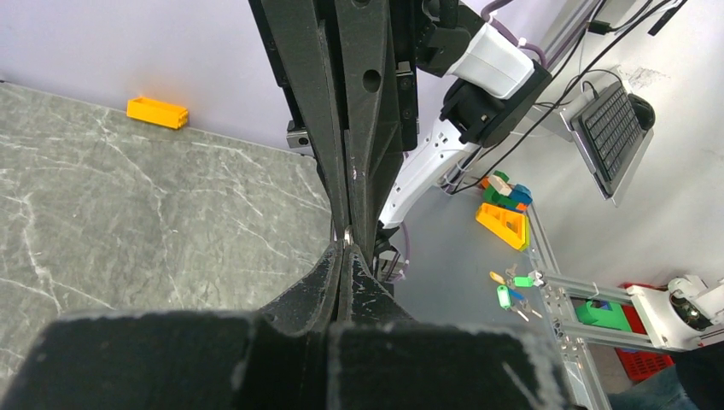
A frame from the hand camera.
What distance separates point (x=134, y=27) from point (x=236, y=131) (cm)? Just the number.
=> 27.1
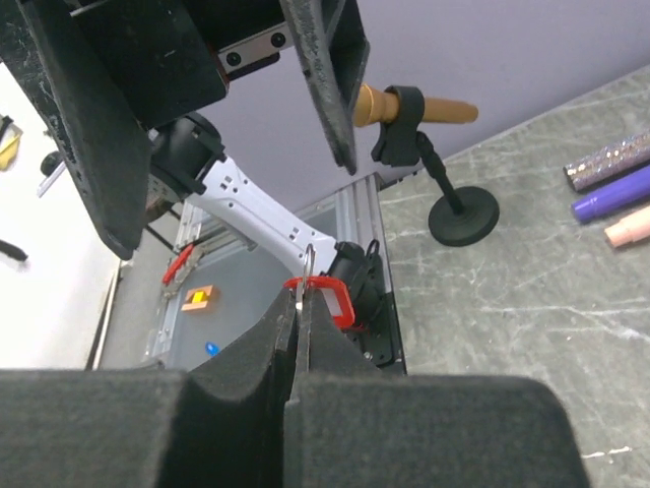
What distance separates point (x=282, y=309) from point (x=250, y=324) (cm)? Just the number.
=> 72.8
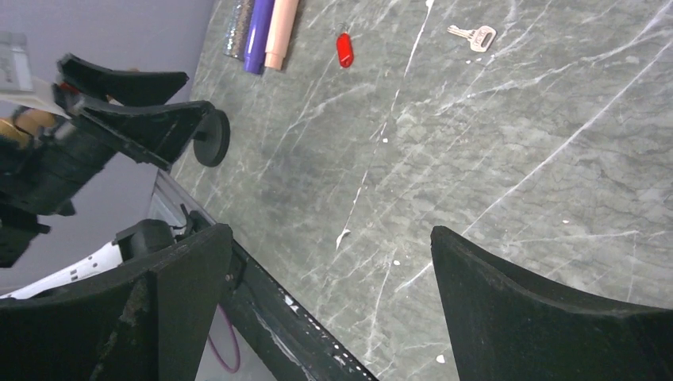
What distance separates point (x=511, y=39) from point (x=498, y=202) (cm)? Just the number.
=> 15.7
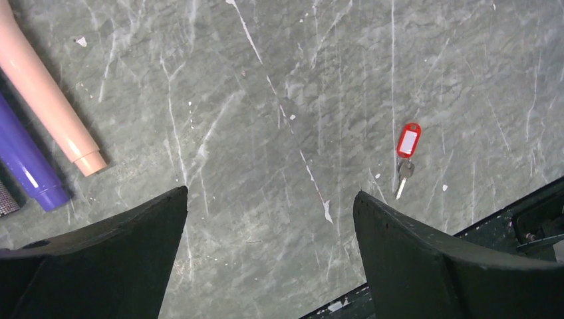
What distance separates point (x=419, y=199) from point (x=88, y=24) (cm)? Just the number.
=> 47.5
